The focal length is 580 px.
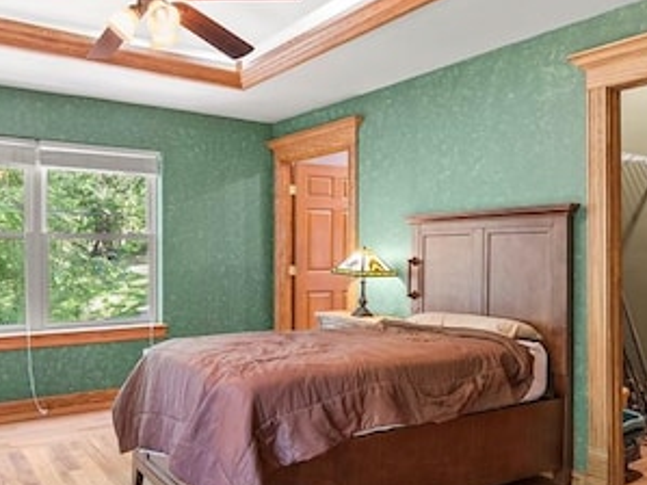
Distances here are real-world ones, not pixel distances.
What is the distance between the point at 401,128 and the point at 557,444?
7.25 feet

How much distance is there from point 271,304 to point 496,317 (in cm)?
232

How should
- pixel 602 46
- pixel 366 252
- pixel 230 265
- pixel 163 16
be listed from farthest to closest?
pixel 230 265 > pixel 366 252 > pixel 602 46 > pixel 163 16

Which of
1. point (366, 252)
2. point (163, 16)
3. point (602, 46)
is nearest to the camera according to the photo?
point (163, 16)

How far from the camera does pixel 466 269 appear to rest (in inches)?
149

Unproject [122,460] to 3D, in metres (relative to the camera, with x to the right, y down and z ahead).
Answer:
(-1.18, 1.26, 3.21)

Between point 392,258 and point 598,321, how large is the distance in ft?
4.90

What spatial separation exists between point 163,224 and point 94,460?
6.75 feet

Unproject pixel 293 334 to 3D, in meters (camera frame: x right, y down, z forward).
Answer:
(-0.20, 0.52, 3.32)

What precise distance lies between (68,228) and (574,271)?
133 inches

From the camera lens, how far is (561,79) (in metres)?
3.38

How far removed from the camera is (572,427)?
3299 millimetres

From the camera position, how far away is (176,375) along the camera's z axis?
2451mm

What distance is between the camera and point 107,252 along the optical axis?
4441 millimetres

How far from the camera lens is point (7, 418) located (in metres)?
3.80

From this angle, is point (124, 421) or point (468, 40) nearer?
point (124, 421)

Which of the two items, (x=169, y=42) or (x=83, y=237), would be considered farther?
(x=83, y=237)

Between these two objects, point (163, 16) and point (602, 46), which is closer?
point (163, 16)

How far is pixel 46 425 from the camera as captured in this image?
3758mm

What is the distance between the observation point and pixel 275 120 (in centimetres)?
528

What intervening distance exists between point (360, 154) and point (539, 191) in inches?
58.5

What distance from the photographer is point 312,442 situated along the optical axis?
2.16 metres

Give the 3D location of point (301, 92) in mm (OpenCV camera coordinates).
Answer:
(-199, -1118, 4388)
